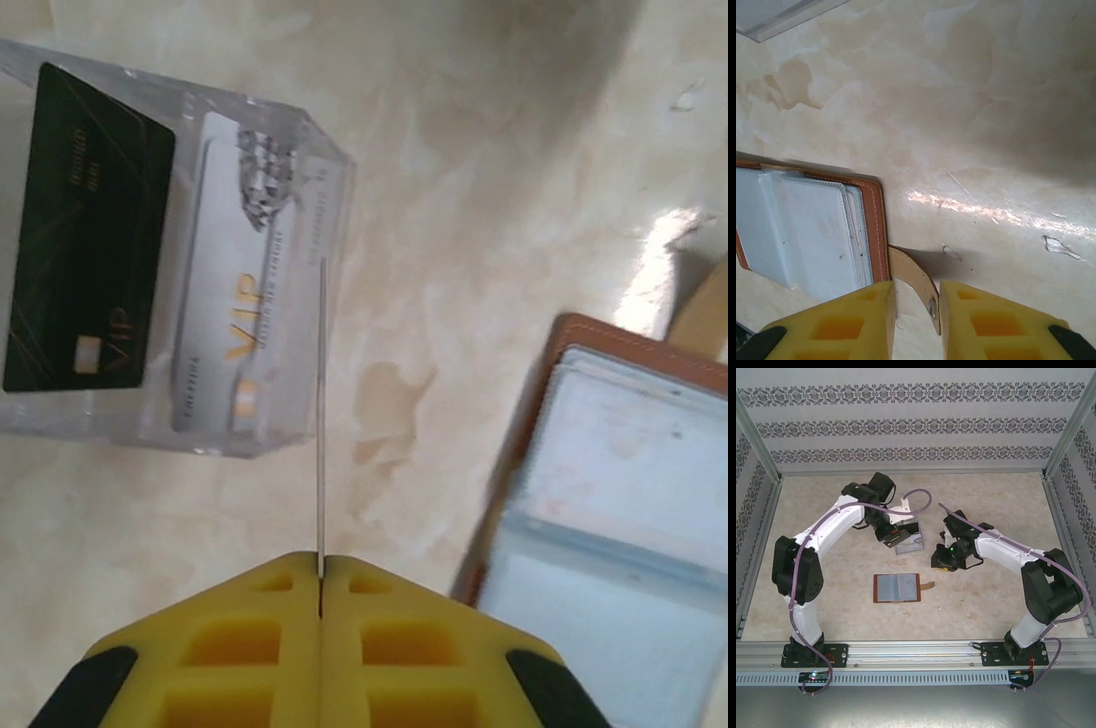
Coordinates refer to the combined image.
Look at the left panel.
> Estimate the actual length of the dark card at (93,228).
Approx. 8.3 centimeters.
